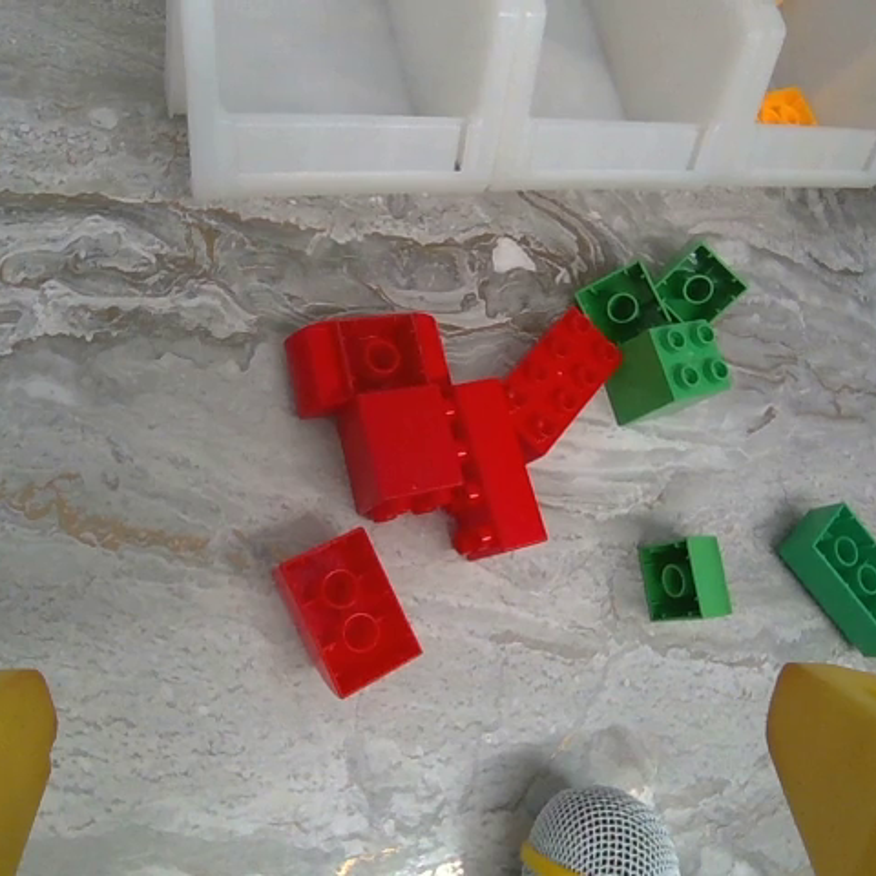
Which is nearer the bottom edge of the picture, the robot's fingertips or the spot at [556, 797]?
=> the spot at [556, 797]
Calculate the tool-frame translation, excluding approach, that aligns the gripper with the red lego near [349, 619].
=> left by 1.9 cm / down by 8.5 cm
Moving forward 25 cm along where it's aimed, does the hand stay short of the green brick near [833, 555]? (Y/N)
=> N
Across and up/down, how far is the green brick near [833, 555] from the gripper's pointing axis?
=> right by 18.7 cm / down by 10.8 cm
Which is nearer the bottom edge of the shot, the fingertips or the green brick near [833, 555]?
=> the fingertips
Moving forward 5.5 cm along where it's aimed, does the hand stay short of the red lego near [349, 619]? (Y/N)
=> Y
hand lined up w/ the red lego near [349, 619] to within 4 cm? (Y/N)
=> N
